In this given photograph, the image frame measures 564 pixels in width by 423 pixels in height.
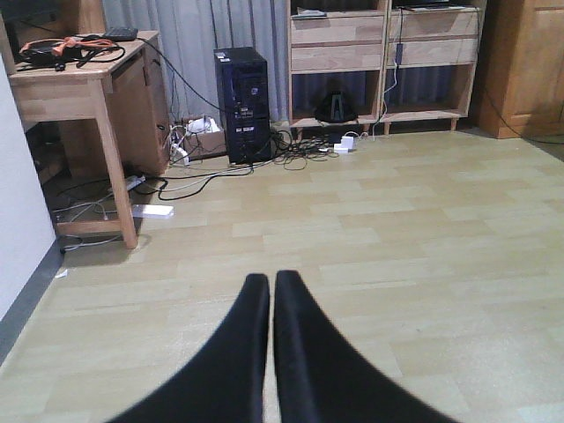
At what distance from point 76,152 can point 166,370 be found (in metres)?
1.569

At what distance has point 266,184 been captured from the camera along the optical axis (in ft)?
7.582

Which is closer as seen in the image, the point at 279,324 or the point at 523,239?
the point at 279,324

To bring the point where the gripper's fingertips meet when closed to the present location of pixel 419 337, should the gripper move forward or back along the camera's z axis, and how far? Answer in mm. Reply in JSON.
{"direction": "forward", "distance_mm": 1192}

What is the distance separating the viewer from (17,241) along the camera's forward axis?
4.672 ft

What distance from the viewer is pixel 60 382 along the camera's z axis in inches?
48.22

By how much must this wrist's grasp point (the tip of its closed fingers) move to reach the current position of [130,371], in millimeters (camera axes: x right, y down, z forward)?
(-407, 474, 1125)

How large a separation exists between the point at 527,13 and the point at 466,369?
2120 millimetres

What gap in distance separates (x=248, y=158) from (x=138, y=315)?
4.247 ft

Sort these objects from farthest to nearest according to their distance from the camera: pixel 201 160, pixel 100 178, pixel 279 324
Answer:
pixel 201 160 → pixel 100 178 → pixel 279 324

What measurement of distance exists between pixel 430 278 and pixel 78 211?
160.9 cm

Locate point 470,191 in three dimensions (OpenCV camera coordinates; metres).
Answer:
(0.957, -0.009, 2.152)

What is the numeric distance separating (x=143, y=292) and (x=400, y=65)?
2.024m

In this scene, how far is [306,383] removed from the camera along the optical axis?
6.8 cm

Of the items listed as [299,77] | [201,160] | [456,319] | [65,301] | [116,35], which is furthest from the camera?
[299,77]

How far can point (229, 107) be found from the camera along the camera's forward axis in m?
2.407

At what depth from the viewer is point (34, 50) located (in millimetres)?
1599

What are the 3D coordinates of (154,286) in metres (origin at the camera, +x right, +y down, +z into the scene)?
(-0.433, 0.338, 1.582)

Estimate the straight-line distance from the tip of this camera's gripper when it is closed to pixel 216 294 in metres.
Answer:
1.456

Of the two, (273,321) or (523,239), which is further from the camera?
(523,239)

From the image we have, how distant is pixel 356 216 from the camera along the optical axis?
1.973 meters

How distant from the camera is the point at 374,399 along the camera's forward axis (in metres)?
0.063

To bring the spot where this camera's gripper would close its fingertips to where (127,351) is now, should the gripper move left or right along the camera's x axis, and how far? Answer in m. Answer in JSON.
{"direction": "left", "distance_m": 0.439}

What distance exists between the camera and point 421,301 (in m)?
1.457

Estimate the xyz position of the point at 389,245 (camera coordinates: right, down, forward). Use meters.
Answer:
(0.465, 0.209, 1.761)

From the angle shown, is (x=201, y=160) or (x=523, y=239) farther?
(x=201, y=160)

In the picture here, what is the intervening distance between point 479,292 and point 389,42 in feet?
5.509
